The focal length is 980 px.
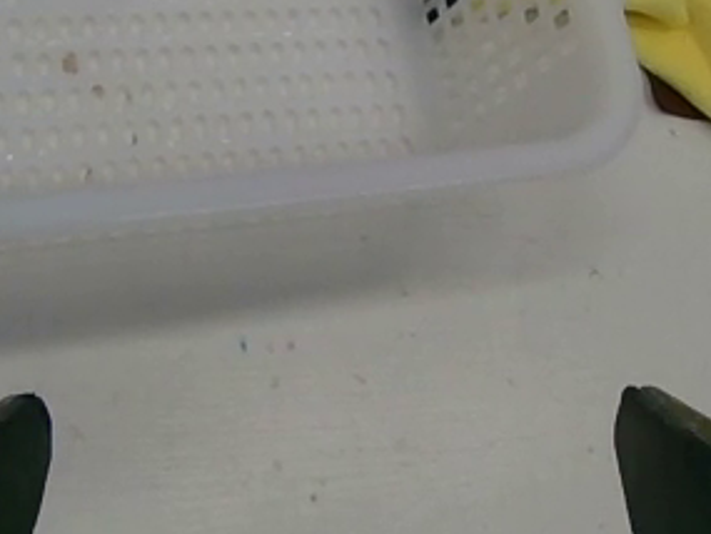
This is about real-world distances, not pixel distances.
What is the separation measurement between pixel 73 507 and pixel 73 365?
0.165 ft

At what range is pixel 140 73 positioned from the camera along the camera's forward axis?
0.396m

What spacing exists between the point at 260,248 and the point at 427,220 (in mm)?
74

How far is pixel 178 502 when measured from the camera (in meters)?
0.354

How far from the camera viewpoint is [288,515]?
1.192 feet

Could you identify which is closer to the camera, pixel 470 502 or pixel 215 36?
pixel 470 502

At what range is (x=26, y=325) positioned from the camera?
358 mm

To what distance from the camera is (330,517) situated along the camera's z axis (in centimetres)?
36.7

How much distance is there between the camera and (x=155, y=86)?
1.299 ft

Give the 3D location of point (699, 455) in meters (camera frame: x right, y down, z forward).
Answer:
(0.040, 0.022, 0.112)

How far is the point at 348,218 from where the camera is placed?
40.5cm

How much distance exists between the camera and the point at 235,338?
0.378 meters

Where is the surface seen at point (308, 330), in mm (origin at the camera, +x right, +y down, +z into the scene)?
(-18, 25, 386)

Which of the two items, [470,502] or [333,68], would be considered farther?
[333,68]

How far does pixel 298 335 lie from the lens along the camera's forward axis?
38.4cm

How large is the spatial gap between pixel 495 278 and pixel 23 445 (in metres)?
0.296

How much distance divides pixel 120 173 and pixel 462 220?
14.3cm

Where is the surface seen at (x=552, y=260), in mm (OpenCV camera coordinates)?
(87, -3, 424)

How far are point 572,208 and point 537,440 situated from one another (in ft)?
0.350

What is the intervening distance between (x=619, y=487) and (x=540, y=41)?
0.607ft

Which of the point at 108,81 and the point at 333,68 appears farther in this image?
the point at 333,68
